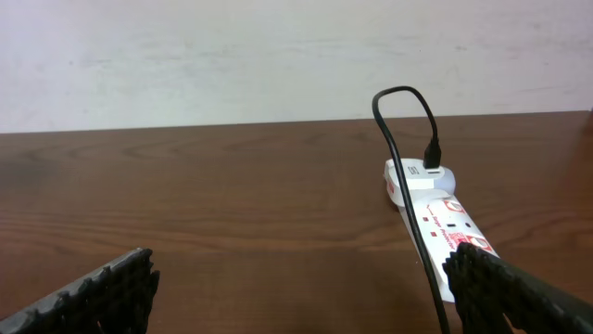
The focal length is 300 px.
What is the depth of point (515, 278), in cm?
7.0
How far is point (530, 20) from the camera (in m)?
0.51
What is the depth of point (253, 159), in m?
0.50
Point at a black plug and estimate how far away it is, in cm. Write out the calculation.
Location: (433, 149)
Endpoints: (432, 138), (432, 168)
Size in the image = 168 - 138 = 30 px
Real size ≈ 3.3 cm
Depth = focal length × real size / size in the image = 300 × 3.3 / 30 = 33.0 cm
